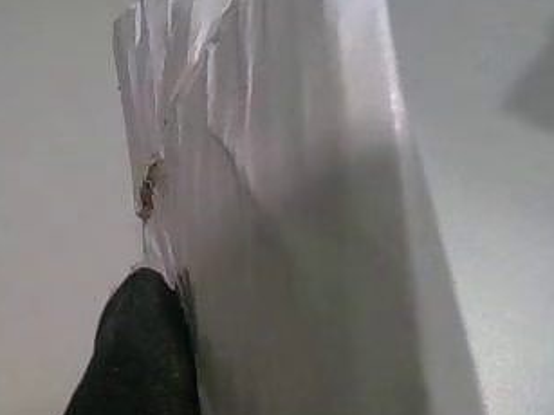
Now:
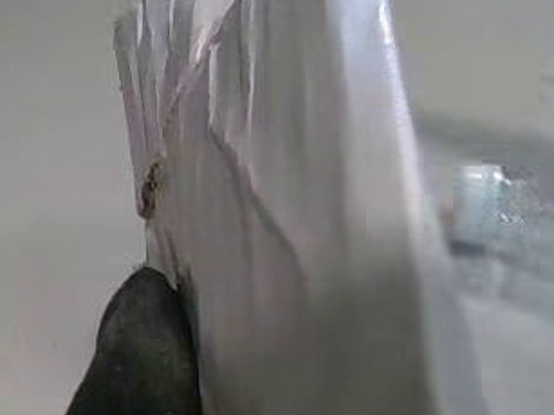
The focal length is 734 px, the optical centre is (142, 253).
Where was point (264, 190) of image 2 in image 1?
moved
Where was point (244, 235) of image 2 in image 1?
moved
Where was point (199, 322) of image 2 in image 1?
on the gripper
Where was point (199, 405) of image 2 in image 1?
on the gripper
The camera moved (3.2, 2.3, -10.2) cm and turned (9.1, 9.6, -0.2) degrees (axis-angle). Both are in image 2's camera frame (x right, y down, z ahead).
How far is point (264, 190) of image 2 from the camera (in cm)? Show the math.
In image 1: it moved, so can't triangulate
Depth by eye ≈ 6.4 cm
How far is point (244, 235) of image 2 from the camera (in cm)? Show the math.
In image 1: it moved, so can't triangulate
Depth by eye ≈ 6.5 cm
